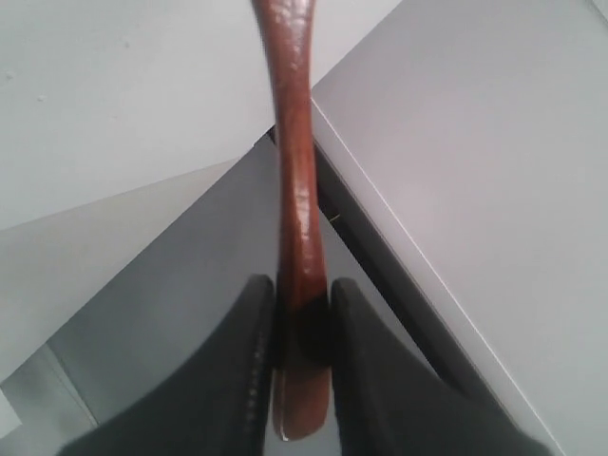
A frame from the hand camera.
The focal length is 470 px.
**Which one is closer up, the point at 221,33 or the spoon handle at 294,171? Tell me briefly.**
That's the spoon handle at 294,171.

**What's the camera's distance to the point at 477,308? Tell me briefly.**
It's 90.8 centimetres away.

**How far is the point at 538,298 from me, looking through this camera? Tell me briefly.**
It's roughly 85.5 centimetres from the lens.

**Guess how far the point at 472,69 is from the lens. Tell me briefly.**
Depth: 80.2 centimetres.

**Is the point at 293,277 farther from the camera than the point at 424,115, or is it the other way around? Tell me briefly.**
The point at 424,115 is farther.

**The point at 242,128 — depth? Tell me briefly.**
Around 59.0 centimetres.

